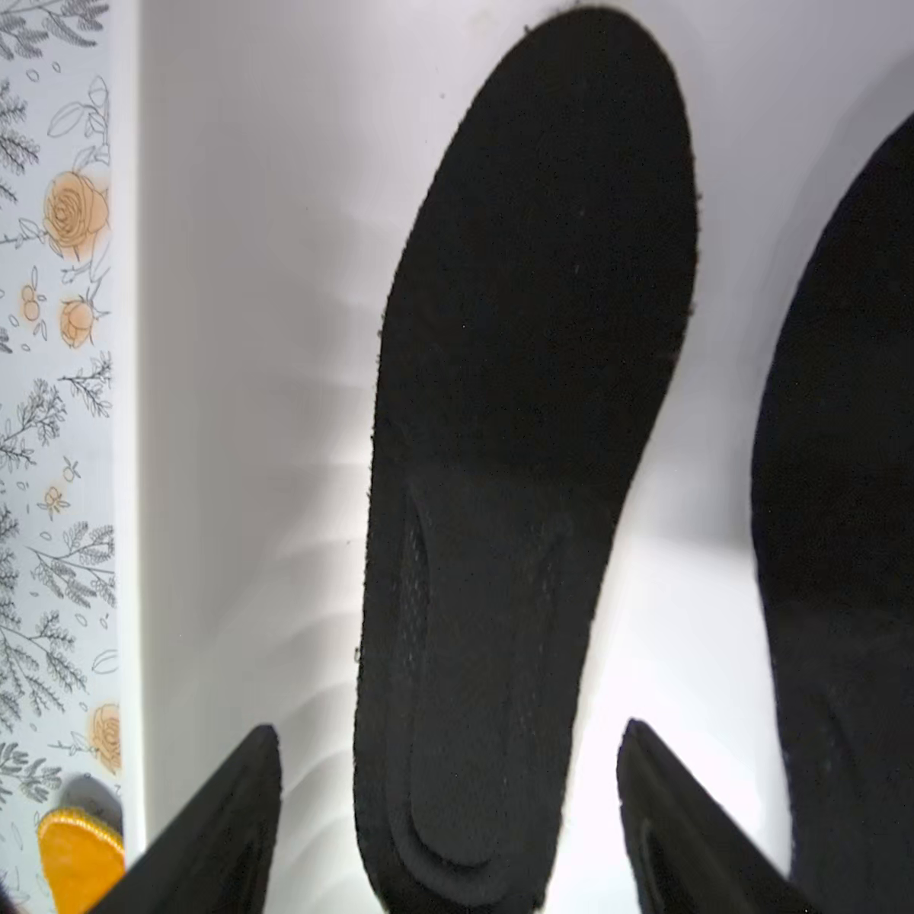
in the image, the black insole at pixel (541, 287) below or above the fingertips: above
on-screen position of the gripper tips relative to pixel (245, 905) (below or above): above
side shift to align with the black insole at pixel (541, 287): 2.3 centimetres to the right
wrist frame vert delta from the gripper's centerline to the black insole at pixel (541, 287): 6.7 centimetres up
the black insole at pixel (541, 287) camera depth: 12.4 centimetres
